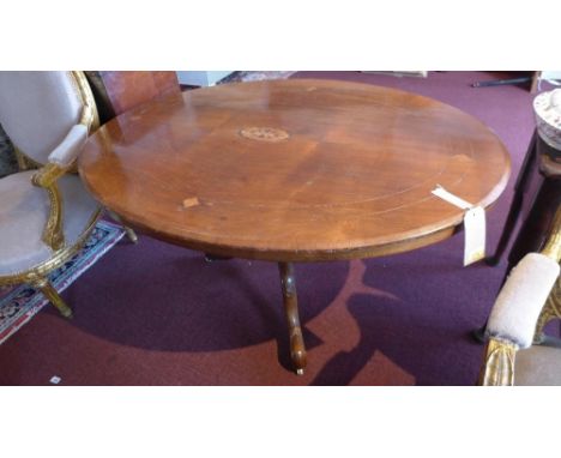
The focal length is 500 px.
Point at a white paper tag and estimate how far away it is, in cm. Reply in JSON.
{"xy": [469, 226], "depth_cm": 141.3}
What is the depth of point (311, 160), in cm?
168.1
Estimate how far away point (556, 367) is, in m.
1.396
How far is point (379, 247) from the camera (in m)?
1.356
